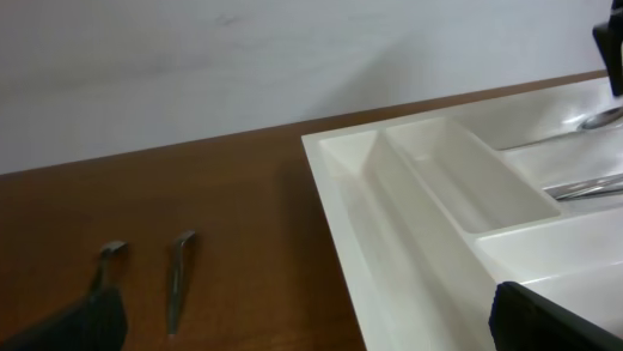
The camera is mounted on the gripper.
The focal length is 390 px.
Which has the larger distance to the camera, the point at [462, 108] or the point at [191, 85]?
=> The point at [191, 85]
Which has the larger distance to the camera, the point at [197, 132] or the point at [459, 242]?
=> The point at [197, 132]
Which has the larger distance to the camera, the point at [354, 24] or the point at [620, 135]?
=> The point at [354, 24]
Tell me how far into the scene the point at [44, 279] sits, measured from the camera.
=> Approx. 37.4 cm
